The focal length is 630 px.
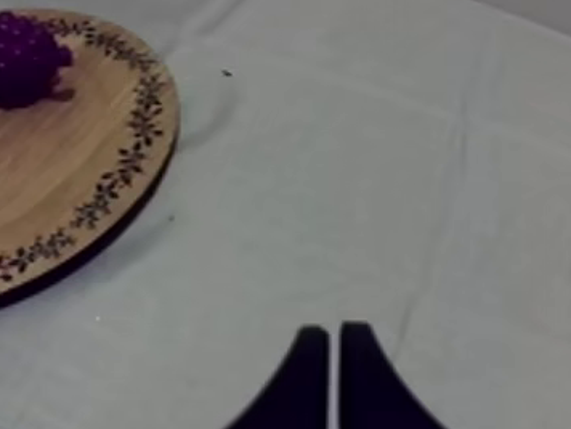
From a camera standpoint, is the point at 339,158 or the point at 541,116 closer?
the point at 339,158

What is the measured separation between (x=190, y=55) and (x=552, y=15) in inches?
14.04

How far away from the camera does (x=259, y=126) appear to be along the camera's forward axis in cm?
39.9

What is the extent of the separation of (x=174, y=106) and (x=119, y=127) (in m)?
0.04

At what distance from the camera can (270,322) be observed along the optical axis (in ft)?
0.99

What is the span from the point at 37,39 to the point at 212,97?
0.408ft

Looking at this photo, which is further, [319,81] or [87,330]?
[319,81]

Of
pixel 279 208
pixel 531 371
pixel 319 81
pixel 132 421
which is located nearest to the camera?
pixel 132 421

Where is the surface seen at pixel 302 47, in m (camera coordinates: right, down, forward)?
(0.012, -0.128, 0.468)

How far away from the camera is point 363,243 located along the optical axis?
0.34 m

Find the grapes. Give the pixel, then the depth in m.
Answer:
(8,57), 0.355 m

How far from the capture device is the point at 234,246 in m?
0.33

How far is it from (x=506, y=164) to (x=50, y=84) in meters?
0.31

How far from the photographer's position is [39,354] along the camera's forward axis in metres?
0.27

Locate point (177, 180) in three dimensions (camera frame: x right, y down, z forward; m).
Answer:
(-0.063, -0.019, 0.357)

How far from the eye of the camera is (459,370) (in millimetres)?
298

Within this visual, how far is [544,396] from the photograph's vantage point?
0.29m

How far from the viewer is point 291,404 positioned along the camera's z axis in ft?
0.27
